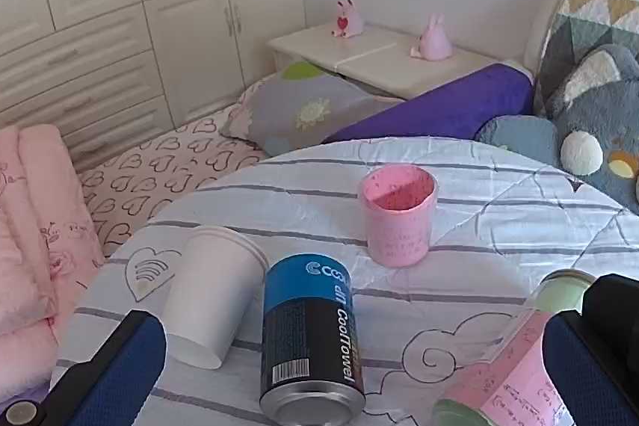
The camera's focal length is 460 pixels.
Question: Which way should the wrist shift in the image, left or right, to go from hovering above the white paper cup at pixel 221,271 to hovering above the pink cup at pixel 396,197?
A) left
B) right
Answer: B

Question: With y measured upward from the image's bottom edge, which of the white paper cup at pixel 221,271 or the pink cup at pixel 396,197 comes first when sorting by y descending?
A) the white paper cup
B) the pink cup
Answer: B

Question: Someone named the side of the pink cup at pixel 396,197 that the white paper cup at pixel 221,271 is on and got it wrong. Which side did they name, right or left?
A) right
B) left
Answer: A

